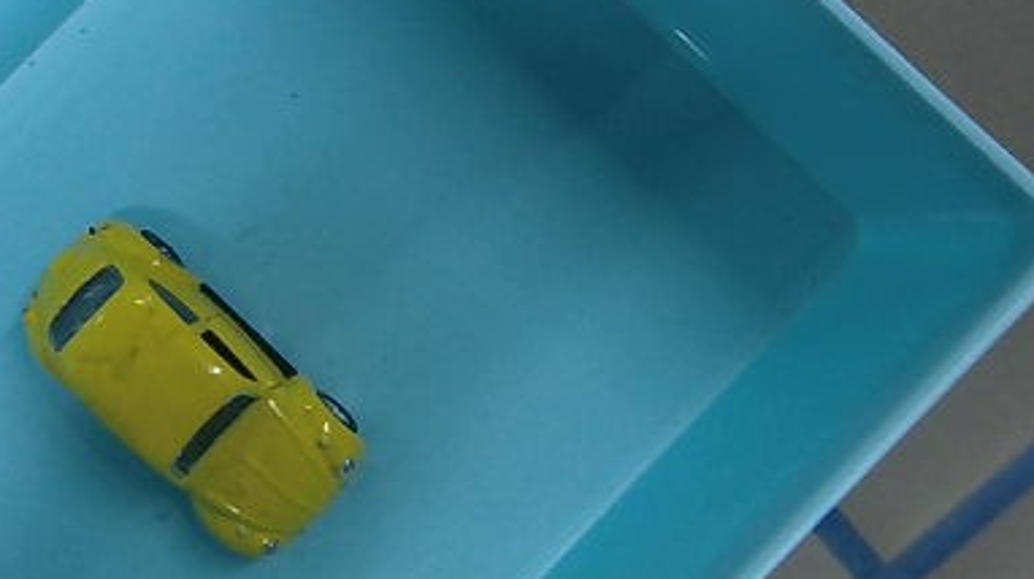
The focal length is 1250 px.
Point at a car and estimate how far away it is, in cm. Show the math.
Position in the image: (193, 388)
Edge pixels: (60, 253), (320, 513)
Apparent size = √((320 - 60)² + (513 - 253)²) = 368 px
Physical size ≈ 10.6 cm
Depth = focal length × physical size / apparent size = 1250 × 10.6 / 368 = 36.0 cm
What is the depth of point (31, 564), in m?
0.38
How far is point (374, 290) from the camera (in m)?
0.38
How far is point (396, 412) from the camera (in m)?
0.38
